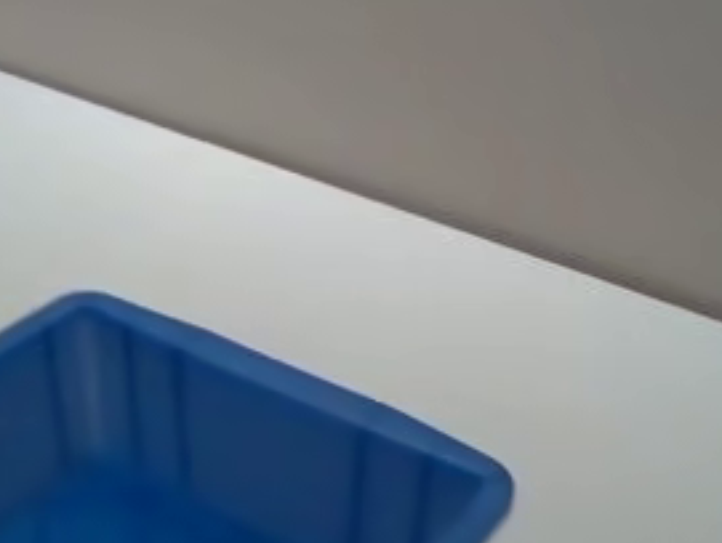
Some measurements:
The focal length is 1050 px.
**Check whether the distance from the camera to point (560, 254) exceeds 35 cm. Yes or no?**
yes

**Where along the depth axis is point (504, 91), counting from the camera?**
That's 53.9 cm.

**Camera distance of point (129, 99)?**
Approximately 68.4 cm.

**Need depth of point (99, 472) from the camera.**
It's about 38.8 cm away.

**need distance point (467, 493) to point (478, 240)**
Around 27.7 cm.

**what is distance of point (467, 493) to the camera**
Roughly 30.5 cm from the viewpoint.

